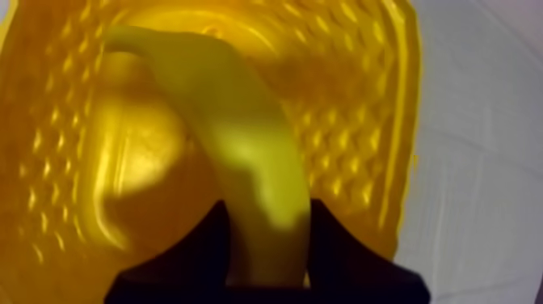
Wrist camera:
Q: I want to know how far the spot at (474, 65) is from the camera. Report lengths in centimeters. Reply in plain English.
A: Relative to the camera, the spot at (474, 65) sits at a depth of 30.1 cm.
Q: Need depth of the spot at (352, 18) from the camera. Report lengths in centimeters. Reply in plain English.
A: The spot at (352, 18) appears at a camera distance of 16.6 cm.
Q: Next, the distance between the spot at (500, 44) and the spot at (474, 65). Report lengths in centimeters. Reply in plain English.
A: A string stretched from the spot at (500, 44) to the spot at (474, 65) would measure 8.7 cm.
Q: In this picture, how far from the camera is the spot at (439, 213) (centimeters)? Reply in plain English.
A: The depth of the spot at (439, 213) is 28.1 cm.
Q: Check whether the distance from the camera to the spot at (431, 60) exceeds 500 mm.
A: no
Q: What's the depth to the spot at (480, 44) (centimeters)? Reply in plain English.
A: The camera sees the spot at (480, 44) at a depth of 30.8 cm.
